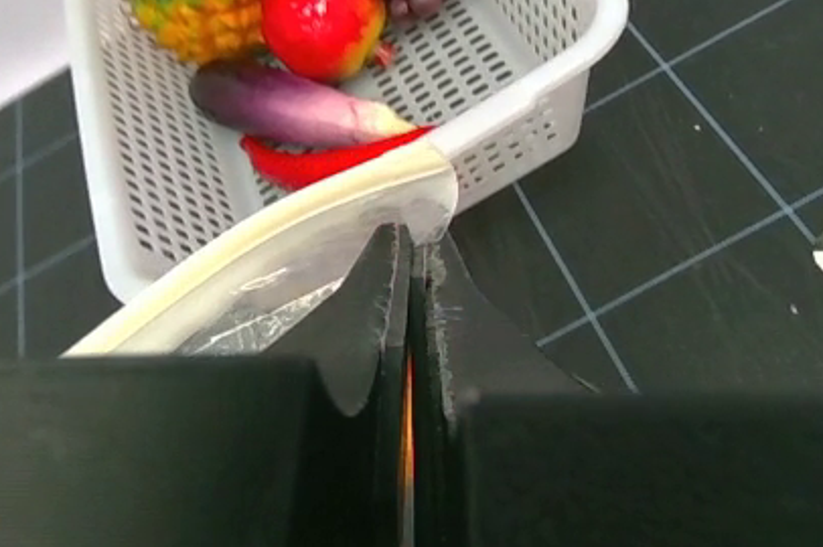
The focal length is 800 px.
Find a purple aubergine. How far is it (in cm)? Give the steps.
Location: (254, 98)
Edges: (291, 141), (309, 79)
Apparent size = sqrt((309 - 291)^2 + (141 - 79)^2) = 65 px
Physical size ≈ 3.8 cm
Distance = focal length * physical size / apparent size = 800 * 3.8 / 65 = 46.8 cm
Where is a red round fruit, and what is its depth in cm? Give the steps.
Location: (323, 7)
Edges: (262, 21), (384, 21)
Apparent size = 384 - 262 = 122 px
Physical size ≈ 7.4 cm
Distance = focal length * physical size / apparent size = 800 * 7.4 / 122 = 48.5 cm
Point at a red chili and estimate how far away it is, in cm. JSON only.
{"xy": [290, 169], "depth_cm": 45.4}
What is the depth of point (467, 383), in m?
0.076
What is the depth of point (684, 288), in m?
0.363
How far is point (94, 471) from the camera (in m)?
0.032
